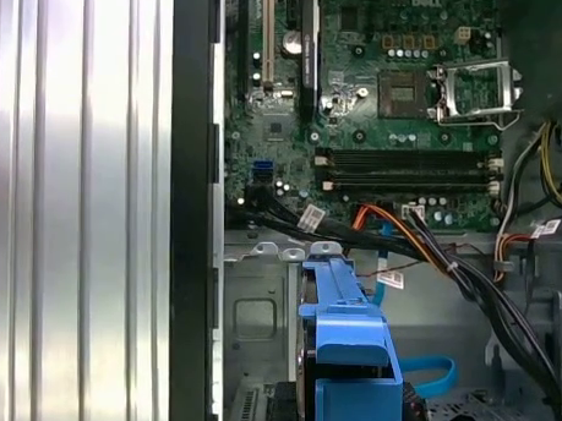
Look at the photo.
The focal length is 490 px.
> Could you estimate how far the point at 154,253 is from the camera?
426 mm
> Could you estimate how far the point at 396,130 is from the camera?
417 mm
> Could you estimate how far the point at 529,70 is from the camera?
381 mm
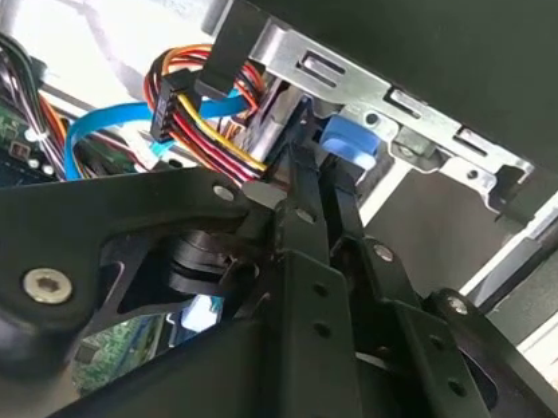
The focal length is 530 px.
> Could you estimate how far the point at 459,146 is from the camera?
142 mm
> Could you estimate how far the point at 221,87 is from the camera?
134 mm
> Could you estimate how far the point at 114,55 is from the camera?
304 mm
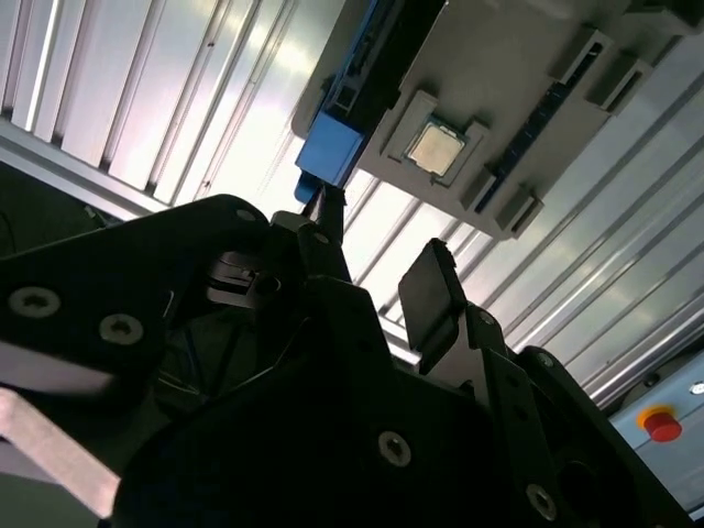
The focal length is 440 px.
> Could you estimate how far the point at 138,439 is from the camera?
65 mm
> Could you estimate how far the point at 271,191 is from the camera?
371 mm
> Could you estimate how far the point at 535,465 is from the camera?
75 mm
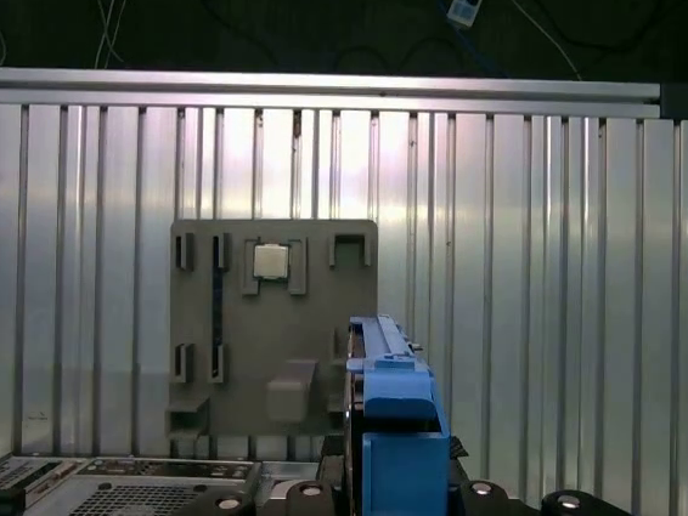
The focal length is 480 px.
> Could you estimate how far the point at 629,47 is from the camera?
1337 mm
> Could you estimate how far the point at 187,355 is from the camera?
469 mm
> Could you estimate how far the point at 151,432 is from the camera?
486 mm
